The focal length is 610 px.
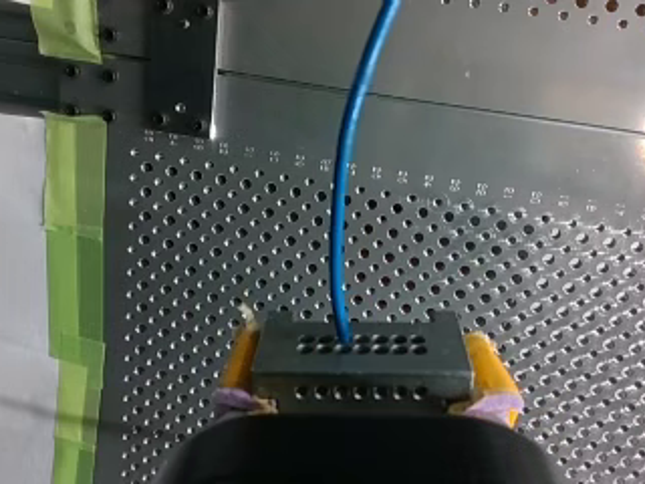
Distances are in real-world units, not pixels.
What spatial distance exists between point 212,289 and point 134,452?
0.185m

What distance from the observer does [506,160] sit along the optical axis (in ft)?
1.442

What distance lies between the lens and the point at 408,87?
43.8 centimetres

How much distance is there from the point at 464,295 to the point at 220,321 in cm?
20.3

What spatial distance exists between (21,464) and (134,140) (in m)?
0.344

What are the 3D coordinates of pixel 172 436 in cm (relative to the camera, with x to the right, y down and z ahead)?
(-13.5, 17.6, 55.3)

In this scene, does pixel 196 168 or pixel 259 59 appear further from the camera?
pixel 196 168

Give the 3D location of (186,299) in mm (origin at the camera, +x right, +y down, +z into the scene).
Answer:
(-113, 48, 513)

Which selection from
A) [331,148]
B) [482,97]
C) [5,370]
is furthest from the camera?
[5,370]

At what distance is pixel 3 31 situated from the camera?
1.573ft

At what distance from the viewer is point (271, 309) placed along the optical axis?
50.3cm

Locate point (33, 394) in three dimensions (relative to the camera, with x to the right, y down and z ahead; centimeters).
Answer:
(-26.4, 13.9, 56.9)

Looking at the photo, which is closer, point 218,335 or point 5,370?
point 218,335

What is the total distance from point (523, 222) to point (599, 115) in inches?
3.58

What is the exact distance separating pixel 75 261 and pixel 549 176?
38.6 cm

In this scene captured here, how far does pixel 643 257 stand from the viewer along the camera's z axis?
440mm

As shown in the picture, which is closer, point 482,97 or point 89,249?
point 482,97

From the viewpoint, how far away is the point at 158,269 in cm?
51.0

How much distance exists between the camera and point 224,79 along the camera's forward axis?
18.10 inches

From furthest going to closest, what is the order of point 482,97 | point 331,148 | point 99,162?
point 99,162
point 331,148
point 482,97

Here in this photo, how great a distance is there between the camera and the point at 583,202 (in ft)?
1.438

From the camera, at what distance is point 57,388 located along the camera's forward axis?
1.837ft

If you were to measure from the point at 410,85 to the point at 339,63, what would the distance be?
0.053 metres
